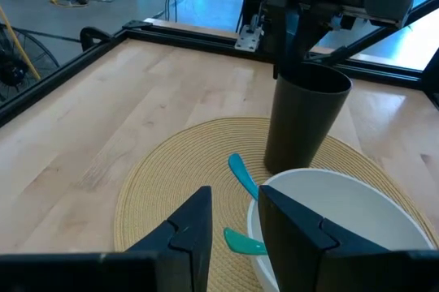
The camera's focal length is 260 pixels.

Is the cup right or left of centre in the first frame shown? right
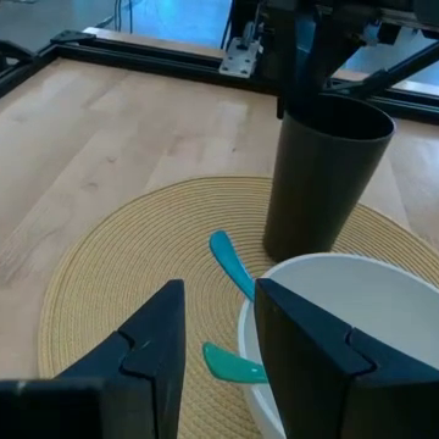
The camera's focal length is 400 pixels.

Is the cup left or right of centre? right
